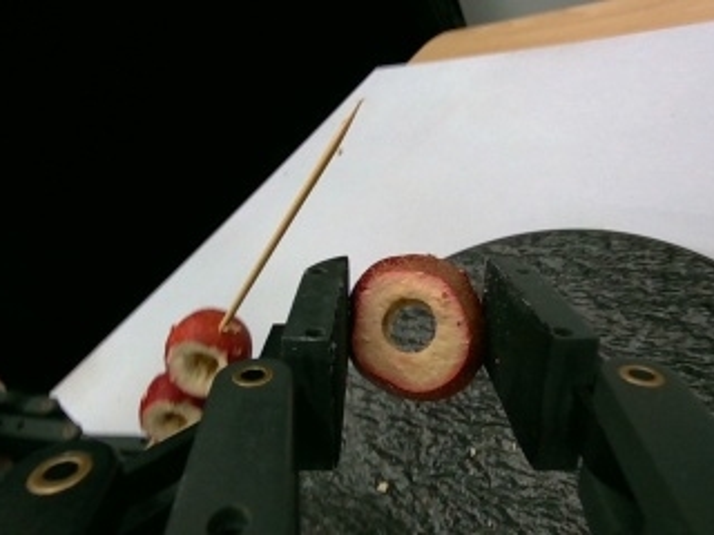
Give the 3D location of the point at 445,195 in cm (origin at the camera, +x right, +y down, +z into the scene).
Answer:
(6.1, -5.0, 33.3)

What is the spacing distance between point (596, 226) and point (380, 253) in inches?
5.51

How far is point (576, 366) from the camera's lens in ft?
0.225

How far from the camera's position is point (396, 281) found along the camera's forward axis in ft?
0.278

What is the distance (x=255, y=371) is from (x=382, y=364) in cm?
2.3

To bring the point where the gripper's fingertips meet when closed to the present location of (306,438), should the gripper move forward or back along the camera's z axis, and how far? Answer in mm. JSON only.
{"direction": "back", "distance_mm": 37}

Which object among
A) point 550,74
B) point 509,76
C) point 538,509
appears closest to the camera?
point 538,509

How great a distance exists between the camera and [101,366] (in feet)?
1.540

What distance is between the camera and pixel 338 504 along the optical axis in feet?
0.669

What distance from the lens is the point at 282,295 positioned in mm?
367

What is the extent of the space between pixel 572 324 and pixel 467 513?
0.434 ft

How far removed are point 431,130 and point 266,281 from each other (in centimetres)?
18.6

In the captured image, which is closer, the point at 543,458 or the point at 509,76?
the point at 543,458

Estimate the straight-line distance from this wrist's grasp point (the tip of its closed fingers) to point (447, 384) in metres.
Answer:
0.034

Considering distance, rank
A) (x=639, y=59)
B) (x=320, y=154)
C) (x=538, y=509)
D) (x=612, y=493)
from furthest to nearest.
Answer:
1. (x=320, y=154)
2. (x=639, y=59)
3. (x=538, y=509)
4. (x=612, y=493)

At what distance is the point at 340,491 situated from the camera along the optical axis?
0.208 m

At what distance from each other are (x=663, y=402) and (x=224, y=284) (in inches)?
16.08

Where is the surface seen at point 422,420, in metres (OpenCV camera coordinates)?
(0.029, 0.067, 0.212)

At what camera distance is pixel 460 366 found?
0.263ft

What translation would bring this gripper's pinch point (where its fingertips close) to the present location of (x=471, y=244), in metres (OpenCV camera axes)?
(0.055, -0.020, 0.172)

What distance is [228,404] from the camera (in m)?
0.063

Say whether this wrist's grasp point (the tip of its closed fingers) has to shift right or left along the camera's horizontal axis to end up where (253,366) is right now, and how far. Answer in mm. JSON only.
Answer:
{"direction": "left", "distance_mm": 28}

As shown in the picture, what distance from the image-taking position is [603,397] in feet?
0.211

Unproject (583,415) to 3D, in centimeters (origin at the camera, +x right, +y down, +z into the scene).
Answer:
(3.2, 2.1, 6.8)

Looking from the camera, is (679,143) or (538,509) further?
(679,143)

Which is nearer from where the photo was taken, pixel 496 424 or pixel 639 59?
pixel 496 424
